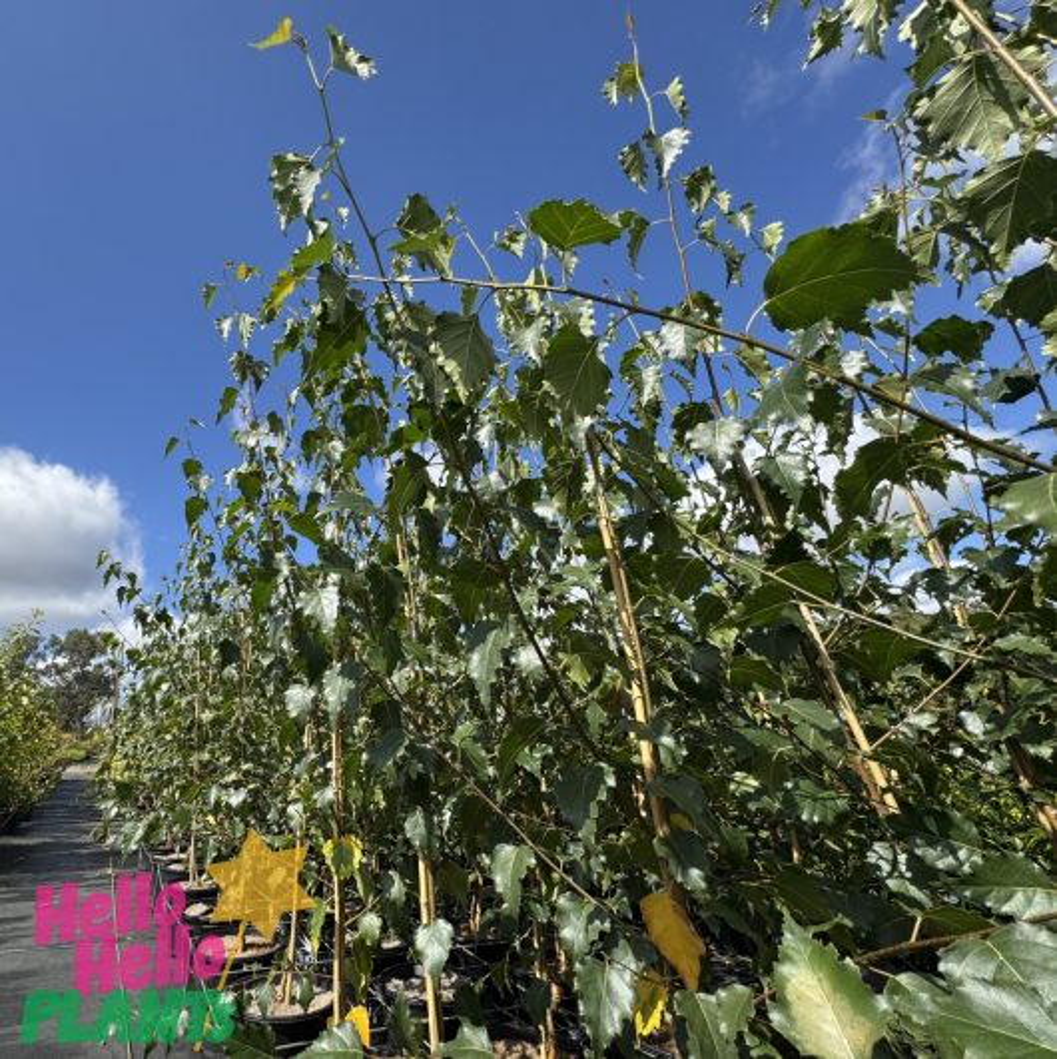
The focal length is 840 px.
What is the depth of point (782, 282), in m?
0.903
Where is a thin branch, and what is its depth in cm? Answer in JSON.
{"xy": [742, 340], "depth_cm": 88.2}
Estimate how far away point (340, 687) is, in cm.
137.7
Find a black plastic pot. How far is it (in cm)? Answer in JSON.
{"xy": [290, 1024], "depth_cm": 282.1}
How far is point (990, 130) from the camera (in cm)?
93.9
